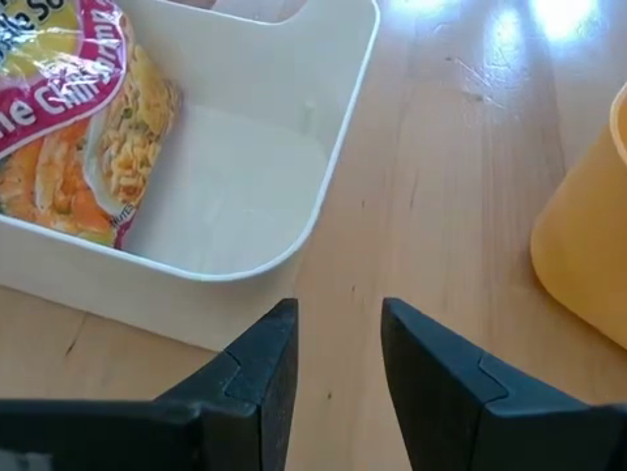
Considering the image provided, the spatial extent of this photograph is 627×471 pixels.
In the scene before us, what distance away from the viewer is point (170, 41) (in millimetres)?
207

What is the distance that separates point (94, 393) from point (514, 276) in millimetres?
185

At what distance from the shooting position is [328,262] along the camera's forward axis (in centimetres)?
19.3

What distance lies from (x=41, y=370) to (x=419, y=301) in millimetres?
155

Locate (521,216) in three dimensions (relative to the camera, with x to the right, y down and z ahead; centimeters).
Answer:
(10.7, -1.0, 22.0)

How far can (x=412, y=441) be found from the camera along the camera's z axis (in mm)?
84

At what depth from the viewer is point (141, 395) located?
0.507 feet

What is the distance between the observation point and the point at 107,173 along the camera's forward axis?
0.511 feet

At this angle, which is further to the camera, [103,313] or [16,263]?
[103,313]

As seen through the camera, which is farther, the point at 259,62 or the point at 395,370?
the point at 259,62

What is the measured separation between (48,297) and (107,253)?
8.2 cm

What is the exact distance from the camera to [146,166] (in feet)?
0.580

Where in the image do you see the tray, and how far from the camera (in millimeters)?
(257, 196), 206 millimeters

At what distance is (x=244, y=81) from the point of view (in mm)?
218

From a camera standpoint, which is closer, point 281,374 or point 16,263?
point 281,374

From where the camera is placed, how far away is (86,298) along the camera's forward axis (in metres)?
0.147

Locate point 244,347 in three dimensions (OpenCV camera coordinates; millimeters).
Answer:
(-12, 20, 75)

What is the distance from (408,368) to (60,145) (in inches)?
5.15
